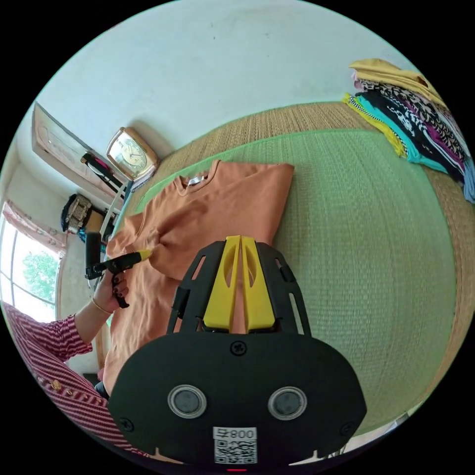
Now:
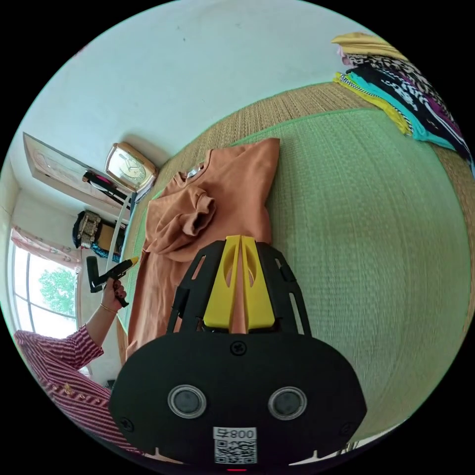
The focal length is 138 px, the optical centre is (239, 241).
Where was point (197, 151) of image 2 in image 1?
[204, 147]
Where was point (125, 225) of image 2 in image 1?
[116, 214]
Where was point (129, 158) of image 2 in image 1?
[133, 144]
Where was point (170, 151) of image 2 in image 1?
[176, 144]
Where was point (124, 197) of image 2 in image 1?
[120, 185]
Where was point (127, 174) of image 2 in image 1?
[127, 161]
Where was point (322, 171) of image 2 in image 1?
[325, 180]
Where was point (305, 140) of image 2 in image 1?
[311, 151]
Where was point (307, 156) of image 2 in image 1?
[313, 166]
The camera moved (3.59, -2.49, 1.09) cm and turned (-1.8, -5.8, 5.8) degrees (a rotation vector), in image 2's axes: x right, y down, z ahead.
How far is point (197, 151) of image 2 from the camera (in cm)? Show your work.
In image 1: (204, 147)
Lens distortion: too large to triangulate
Estimated depth ≈ 48.6 cm
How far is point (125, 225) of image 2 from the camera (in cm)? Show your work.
In image 1: (116, 214)
Lens distortion: too large to triangulate
Estimated depth ≈ 179.3 cm
